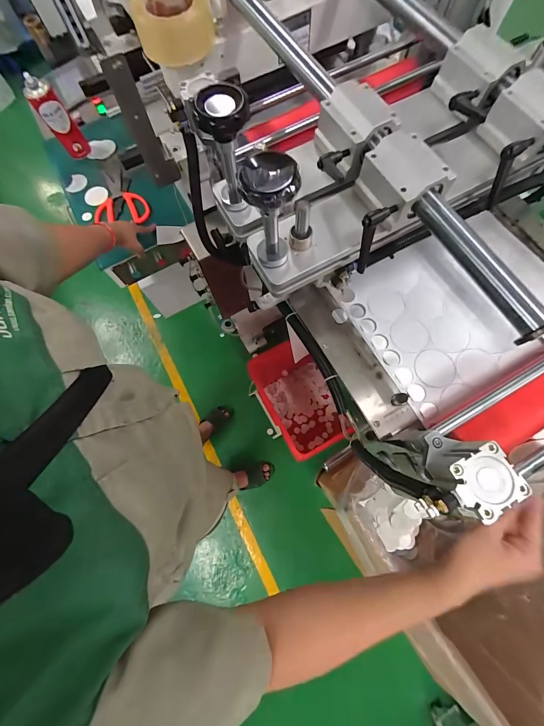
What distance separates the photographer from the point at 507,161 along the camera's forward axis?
1.174ft

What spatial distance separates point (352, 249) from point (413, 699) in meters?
1.783

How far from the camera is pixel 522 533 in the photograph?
33.2cm

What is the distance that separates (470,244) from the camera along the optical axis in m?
0.316

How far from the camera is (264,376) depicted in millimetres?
1324

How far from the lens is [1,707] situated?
14.1 centimetres

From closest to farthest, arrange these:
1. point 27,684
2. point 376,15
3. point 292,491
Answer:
point 27,684
point 376,15
point 292,491

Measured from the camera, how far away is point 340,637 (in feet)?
1.031

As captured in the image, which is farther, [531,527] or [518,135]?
[518,135]

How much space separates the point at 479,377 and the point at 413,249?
0.861ft

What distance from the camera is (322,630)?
1.056 feet

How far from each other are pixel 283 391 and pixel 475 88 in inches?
45.92

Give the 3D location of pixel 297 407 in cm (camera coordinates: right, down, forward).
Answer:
(12.0, 21.2, 139.5)

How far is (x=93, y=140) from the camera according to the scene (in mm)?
858

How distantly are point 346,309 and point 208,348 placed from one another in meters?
1.130

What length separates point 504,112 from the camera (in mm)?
371

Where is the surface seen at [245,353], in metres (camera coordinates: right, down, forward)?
(-0.140, -0.051, 1.534)

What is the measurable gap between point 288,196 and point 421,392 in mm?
365

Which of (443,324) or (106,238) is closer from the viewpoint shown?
(443,324)

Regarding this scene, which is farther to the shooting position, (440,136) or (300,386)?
(300,386)

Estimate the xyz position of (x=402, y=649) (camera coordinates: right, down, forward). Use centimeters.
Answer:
(59.3, 130.0, 133.6)

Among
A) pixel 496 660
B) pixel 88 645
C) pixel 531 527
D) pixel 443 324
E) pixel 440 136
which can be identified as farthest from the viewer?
pixel 496 660

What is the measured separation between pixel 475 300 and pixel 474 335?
0.078m
